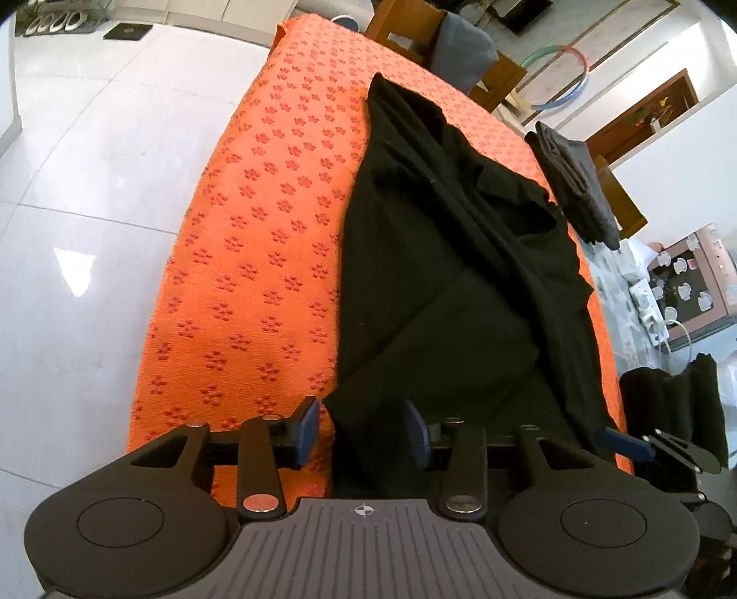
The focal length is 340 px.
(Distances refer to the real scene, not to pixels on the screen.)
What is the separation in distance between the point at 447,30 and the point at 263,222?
659 mm

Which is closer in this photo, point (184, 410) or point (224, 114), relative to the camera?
point (184, 410)

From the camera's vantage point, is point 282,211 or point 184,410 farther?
point 282,211

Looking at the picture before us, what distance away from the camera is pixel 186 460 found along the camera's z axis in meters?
0.07

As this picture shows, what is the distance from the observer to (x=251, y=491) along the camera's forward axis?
65 mm

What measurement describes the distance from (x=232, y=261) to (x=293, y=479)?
12.3 cm

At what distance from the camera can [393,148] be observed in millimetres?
281

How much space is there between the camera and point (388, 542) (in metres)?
0.05

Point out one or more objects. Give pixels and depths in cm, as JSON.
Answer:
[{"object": "black garment", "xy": [461, 295], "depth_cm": 25.6}, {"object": "orange flower-print tablecloth", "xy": [258, 258], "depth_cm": 19.9}]

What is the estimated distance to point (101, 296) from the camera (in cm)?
76.4

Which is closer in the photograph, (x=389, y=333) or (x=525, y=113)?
(x=389, y=333)

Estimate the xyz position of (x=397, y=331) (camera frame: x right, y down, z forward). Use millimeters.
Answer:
(21, 5, 217)

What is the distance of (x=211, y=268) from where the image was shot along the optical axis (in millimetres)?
177

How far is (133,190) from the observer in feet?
3.00

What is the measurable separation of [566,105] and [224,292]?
3.25 m

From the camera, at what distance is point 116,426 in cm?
67.8

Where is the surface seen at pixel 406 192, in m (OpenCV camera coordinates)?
(0.036, -0.110, 0.277)
